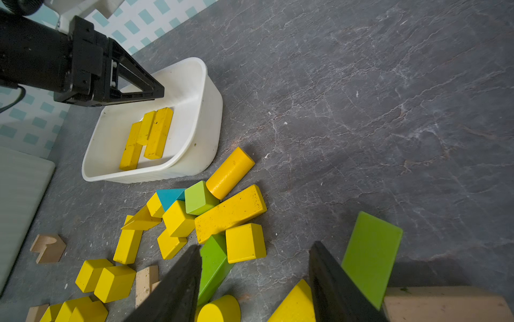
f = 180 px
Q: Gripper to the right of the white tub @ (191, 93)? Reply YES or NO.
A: YES
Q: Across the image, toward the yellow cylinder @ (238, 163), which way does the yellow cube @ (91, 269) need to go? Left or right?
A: right
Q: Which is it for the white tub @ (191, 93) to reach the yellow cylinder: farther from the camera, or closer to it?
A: closer
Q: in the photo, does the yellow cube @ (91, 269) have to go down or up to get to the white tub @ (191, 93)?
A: up
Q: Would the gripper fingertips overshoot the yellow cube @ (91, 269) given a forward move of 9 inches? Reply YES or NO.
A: YES
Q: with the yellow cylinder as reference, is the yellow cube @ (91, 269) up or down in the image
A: down
